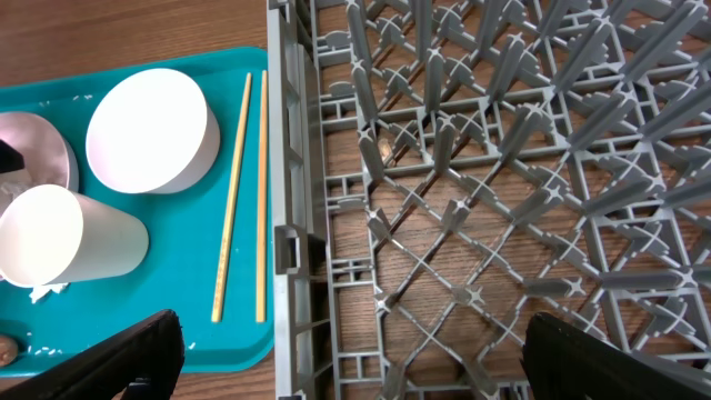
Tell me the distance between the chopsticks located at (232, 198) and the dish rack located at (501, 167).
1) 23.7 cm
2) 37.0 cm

1

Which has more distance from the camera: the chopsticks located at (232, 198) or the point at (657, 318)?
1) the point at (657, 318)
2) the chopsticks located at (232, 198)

2

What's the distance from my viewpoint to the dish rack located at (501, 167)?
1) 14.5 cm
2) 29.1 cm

2

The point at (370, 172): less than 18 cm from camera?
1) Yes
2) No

2

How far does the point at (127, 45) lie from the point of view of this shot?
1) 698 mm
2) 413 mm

2

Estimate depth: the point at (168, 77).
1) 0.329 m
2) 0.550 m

1

